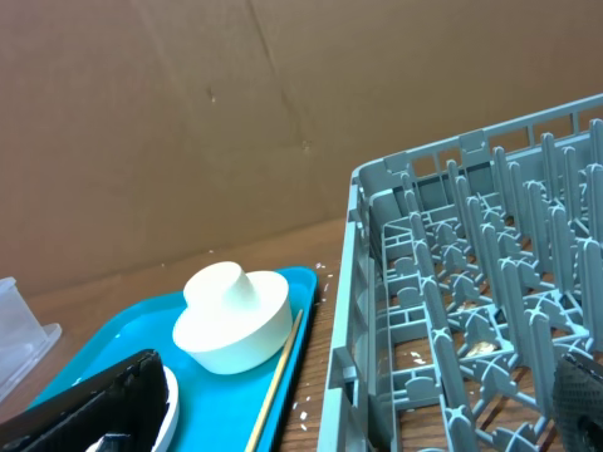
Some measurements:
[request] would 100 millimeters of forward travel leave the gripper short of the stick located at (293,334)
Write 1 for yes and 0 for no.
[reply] 1
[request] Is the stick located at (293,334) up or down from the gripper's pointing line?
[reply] down
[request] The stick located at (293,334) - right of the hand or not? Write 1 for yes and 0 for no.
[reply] 0
